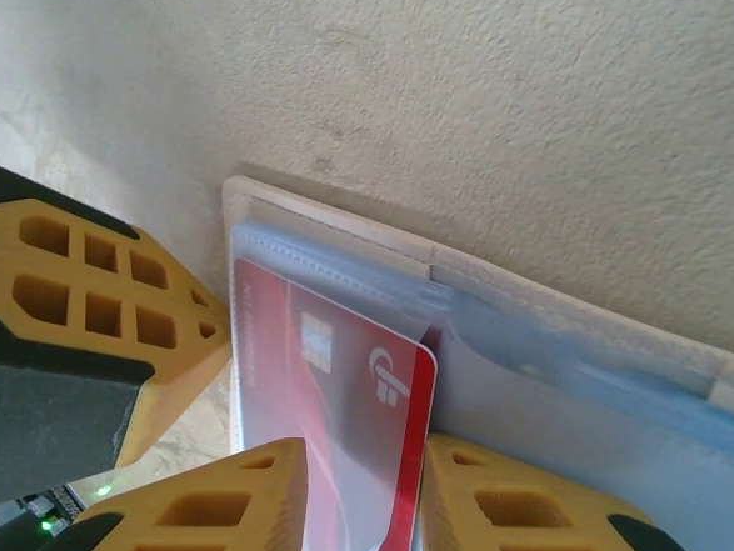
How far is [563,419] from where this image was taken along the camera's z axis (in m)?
0.079

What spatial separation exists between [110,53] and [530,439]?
14.5cm

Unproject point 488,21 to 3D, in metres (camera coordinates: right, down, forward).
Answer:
(0.018, -0.038, 0.073)

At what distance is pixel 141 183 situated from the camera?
147 mm

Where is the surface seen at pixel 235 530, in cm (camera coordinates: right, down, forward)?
(-1.6, 3.2, 6.1)

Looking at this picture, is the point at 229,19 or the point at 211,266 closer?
the point at 229,19

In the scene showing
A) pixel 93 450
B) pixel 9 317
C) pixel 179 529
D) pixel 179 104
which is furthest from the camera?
pixel 179 104

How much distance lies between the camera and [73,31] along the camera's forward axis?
0.146m

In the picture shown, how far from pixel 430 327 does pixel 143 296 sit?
0.218 feet

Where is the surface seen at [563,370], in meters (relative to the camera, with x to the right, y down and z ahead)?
(0.031, 0.015, 0.079)

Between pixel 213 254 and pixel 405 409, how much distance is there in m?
0.072

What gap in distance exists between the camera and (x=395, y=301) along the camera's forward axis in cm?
9.2

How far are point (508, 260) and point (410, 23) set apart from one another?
4.2 centimetres

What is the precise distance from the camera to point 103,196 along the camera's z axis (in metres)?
0.165

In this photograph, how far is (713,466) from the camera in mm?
68

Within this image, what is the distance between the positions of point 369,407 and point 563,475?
3.7cm

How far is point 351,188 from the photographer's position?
0.098 m

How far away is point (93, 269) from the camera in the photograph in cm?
10.6

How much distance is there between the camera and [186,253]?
0.469 feet

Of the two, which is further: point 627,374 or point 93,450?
point 93,450

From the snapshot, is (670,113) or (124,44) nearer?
(670,113)

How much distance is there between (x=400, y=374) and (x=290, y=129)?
0.055 metres

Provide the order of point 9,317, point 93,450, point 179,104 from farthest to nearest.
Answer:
point 179,104, point 93,450, point 9,317
